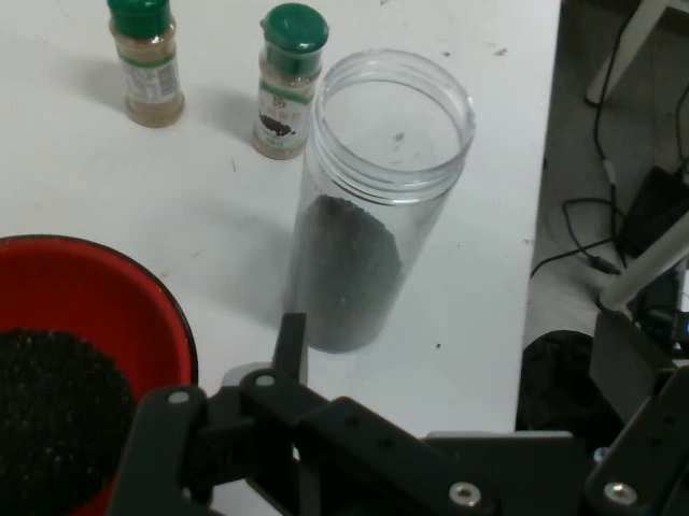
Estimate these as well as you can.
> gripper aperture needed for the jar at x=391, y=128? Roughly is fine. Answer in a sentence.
The jar at x=391, y=128 is approximately 6 centimetres in width.
